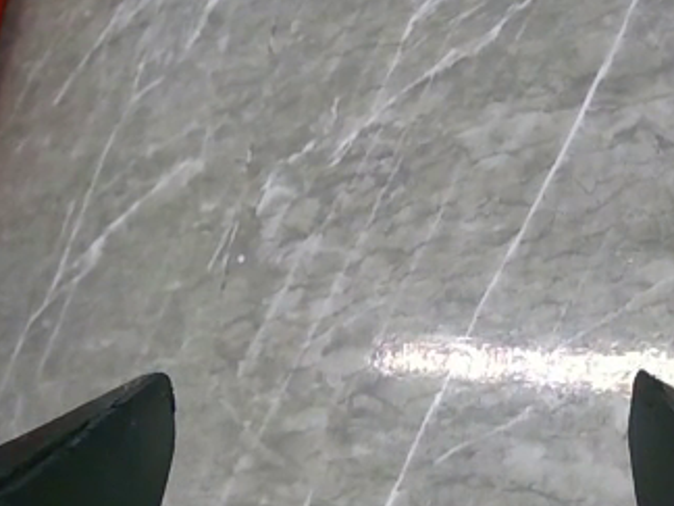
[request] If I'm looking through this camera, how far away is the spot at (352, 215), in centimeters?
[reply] 38.2 cm
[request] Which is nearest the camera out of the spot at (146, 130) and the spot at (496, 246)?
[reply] The spot at (496, 246)
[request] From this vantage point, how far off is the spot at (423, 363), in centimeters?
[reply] 33.5 cm
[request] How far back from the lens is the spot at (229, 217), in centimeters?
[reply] 43.3 cm
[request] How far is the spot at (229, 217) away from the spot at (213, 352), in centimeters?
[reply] 7.1 cm
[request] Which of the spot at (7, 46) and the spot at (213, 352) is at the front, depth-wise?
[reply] The spot at (213, 352)
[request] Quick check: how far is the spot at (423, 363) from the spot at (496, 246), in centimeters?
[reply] 5.7 cm
